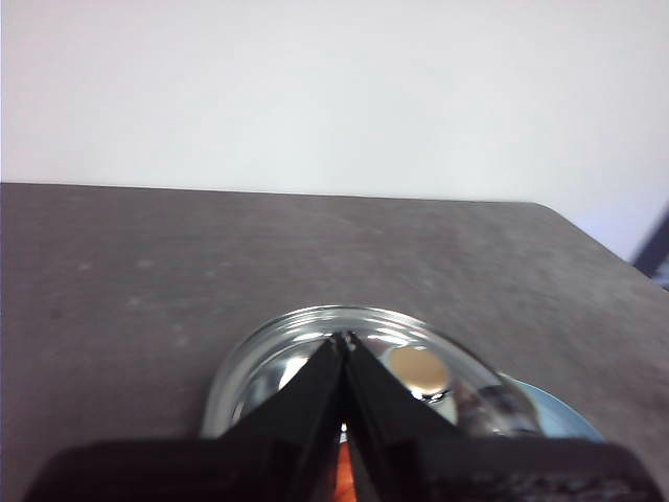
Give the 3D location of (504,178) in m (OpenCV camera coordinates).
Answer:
(0.344, -0.156, 1.013)

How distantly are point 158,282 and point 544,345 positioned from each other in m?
0.524

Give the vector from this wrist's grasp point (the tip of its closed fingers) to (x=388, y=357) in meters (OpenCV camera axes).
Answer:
(0.028, 0.038, 0.158)

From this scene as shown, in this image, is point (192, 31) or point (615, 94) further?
point (615, 94)

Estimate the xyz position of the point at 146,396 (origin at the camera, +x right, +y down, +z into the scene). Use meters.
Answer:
(-0.181, 0.135, 0.442)

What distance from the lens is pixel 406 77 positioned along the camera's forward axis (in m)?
0.801

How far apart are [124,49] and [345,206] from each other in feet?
1.399

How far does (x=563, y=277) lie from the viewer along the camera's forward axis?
862mm

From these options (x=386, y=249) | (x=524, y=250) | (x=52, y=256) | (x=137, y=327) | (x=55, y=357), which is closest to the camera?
(x=55, y=357)

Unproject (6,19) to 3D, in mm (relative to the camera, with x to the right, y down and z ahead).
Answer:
(-400, -277, 561)

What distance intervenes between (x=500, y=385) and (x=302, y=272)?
1.150ft

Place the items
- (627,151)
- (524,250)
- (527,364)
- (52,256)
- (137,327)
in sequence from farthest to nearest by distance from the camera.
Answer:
(627,151) → (524,250) → (527,364) → (52,256) → (137,327)

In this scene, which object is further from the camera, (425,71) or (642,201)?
(642,201)

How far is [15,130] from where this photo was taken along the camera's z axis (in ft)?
2.065

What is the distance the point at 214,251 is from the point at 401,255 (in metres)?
0.300

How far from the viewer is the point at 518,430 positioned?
34.6 centimetres

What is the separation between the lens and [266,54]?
701 mm

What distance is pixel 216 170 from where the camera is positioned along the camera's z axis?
780 mm

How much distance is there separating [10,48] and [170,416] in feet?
1.618

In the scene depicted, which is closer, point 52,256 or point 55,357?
point 55,357

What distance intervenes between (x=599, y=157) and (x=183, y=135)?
34.67 inches

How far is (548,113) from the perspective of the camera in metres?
0.942

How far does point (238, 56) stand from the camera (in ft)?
2.261

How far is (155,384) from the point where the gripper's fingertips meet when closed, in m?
0.382

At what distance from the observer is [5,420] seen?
388 mm

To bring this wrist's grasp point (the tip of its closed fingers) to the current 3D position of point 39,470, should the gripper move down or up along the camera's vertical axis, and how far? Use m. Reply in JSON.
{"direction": "down", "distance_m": 0.141}

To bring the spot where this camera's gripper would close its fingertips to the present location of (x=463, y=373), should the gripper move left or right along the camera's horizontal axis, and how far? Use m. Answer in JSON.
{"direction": "right", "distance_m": 0.100}
